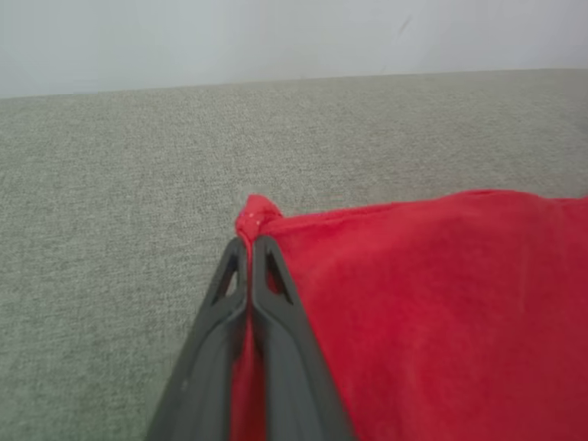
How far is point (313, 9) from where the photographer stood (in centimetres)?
40.9

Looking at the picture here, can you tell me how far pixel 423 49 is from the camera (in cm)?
47.8

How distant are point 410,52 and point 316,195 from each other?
389 mm

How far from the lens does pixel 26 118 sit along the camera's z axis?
20.2 centimetres

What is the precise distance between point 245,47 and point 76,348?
38.5 cm

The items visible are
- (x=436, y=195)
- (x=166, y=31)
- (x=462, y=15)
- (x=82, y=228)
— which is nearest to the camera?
(x=82, y=228)

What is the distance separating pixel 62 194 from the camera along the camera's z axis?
5.72 inches

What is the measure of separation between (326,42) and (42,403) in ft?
1.45

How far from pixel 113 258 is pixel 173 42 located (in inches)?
13.08

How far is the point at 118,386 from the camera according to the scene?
0.306ft

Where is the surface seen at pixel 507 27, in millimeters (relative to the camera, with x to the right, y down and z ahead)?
(265, -241, 495)

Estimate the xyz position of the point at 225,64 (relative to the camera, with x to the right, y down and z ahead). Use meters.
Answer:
(-0.077, -0.175, 0.412)

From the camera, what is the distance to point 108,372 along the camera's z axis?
0.10 m

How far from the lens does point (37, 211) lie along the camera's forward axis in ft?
0.45

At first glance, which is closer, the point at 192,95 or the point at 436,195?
the point at 436,195

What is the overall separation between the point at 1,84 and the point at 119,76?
0.12m

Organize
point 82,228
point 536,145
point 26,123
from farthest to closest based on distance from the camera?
point 536,145, point 26,123, point 82,228

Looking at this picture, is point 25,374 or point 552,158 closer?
point 25,374

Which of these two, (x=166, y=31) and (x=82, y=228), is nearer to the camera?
(x=82, y=228)

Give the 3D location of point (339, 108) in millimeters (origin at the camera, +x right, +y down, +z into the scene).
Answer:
(27, -71, 241)

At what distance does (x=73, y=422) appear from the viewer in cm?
8.5

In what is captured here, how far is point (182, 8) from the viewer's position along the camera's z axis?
36.5cm

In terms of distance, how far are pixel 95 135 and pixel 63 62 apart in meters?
0.24
